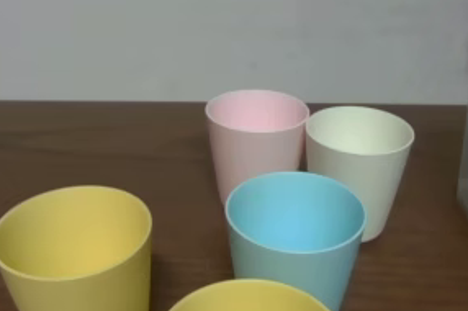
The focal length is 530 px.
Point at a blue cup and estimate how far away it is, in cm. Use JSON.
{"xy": [295, 215], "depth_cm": 32.2}
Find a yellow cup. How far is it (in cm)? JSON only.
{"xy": [71, 243], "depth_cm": 29.3}
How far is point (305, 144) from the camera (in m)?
0.375
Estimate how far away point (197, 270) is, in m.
0.366
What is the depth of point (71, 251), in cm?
29.4
